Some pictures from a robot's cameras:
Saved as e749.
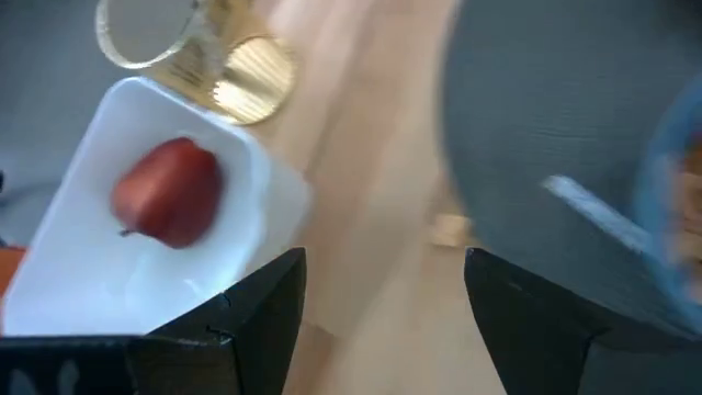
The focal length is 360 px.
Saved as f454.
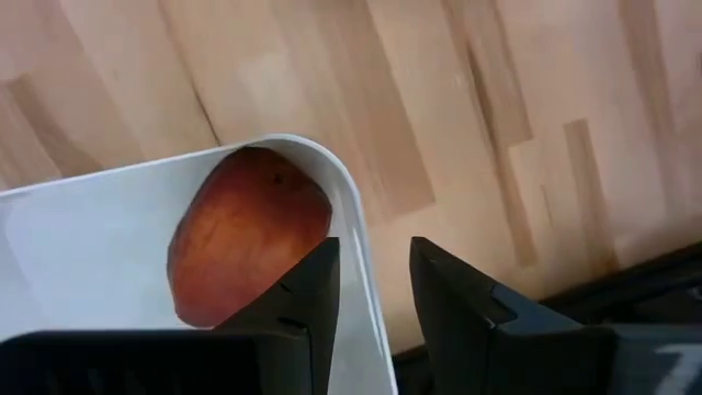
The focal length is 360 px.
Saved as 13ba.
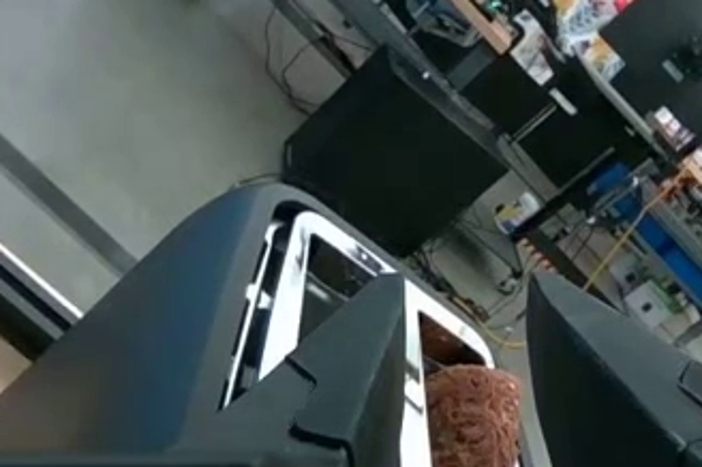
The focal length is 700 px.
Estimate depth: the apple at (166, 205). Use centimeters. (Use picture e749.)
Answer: 23.3 centimeters
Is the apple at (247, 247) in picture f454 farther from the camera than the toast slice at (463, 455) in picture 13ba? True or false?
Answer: false
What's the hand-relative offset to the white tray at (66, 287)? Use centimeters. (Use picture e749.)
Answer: left 22.6 centimeters, then down 9.5 centimeters, then forward 12.8 centimeters
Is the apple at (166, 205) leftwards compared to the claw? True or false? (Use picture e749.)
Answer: true
